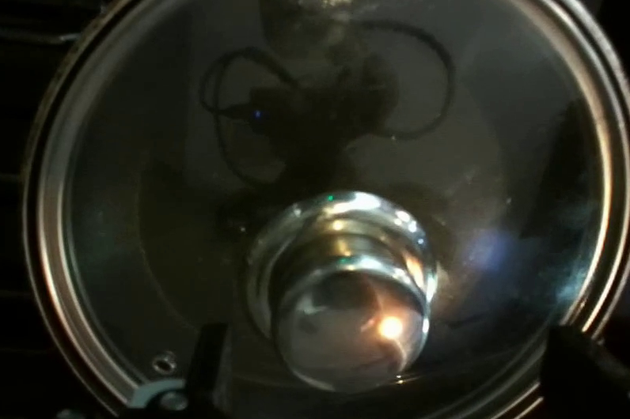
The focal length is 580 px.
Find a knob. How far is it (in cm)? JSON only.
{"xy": [343, 266], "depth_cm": 15.0}
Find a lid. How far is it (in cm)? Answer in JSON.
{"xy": [335, 175], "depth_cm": 19.6}
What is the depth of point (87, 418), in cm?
10.8
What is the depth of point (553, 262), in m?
0.202
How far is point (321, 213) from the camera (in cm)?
16.8
